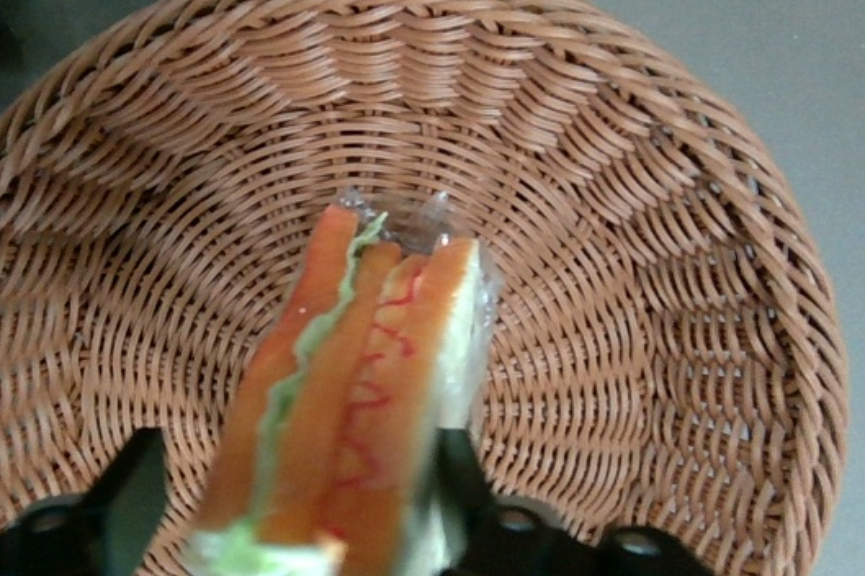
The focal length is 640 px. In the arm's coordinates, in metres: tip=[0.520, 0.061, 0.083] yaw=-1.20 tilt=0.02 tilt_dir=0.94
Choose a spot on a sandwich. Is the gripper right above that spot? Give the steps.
Sandwich: at (357, 414)
Where the gripper would land: (305, 454)
Error right in the image: about 0.014 m
Error up in the image: about 0.018 m
Image right, in the arm's axes = (cos(yaw), sin(yaw)) = (cos(-1.20), sin(-1.20)) = (0.362, -0.932)
Image up, in the arm's axes = (-sin(yaw), cos(yaw)) = (0.932, 0.362)
Move = error right * image right + error up * image up = 0.014 * (0.362, -0.932) + 0.018 * (0.932, 0.362) = (0.022, -0.007) m
New position = tip + move = (0.520, 0.061) + (0.022, -0.007) = (0.542, 0.054) m
Distance to move = sqrt(0.022^2 + (-0.007)^2) = 0.023 m
Lined up (within 0.02 m)? 0.023 >= 0.02, so no
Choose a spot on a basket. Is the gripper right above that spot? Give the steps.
Basket: at (71, 275)
Where the gripper would land: (305, 454)
Error right in the image: about -0.087 m
Error up in the image: about 0.035 m
Image right, in the arm's axes = (cos(yaw), sin(yaw)) = (cos(-1.20), sin(-1.20)) = (0.362, -0.932)
Image up, in the arm's axes = (-sin(yaw), cos(yaw)) = (0.932, 0.362)
Move = error right * image right + error up * image up = -0.087 * (0.362, -0.932) + 0.035 * (0.932, 0.362) = (0.001, 0.094) m
New position = tip + move = (0.520, 0.061) + (0.001, 0.094) = (0.521, 0.155) m
Distance to move = sqrt(0.001^2 + 0.094^2) = 0.094 m
Lined up (within 0.02 m)? 0.094 >= 0.02, so no
